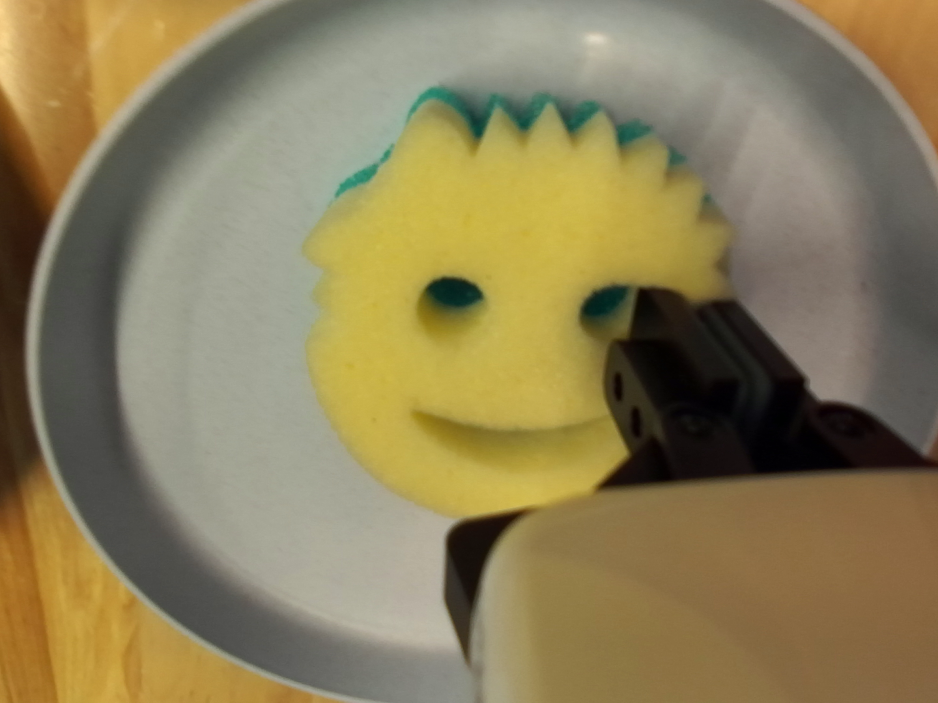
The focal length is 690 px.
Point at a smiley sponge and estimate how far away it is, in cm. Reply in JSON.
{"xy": [486, 243], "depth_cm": 14.3}
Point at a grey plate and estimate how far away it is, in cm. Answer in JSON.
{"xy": [247, 528], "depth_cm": 23.6}
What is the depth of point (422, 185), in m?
0.138
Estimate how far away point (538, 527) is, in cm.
7.6
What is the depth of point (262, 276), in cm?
18.8
